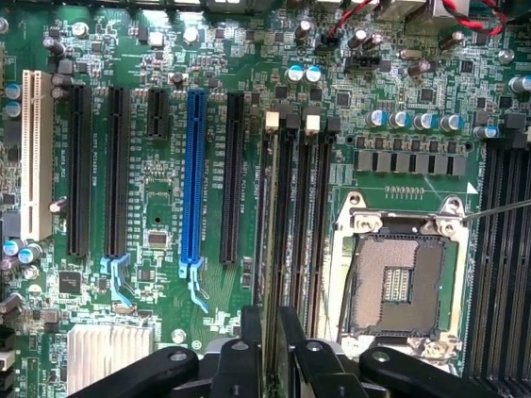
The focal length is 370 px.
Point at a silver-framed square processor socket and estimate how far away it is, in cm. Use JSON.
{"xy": [400, 285], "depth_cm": 20.9}
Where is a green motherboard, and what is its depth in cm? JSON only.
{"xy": [250, 58], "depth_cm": 19.9}
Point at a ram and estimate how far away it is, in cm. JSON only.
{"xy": [269, 229], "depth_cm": 20.2}
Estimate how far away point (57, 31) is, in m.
0.195
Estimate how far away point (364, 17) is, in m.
0.198
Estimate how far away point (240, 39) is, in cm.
19.9
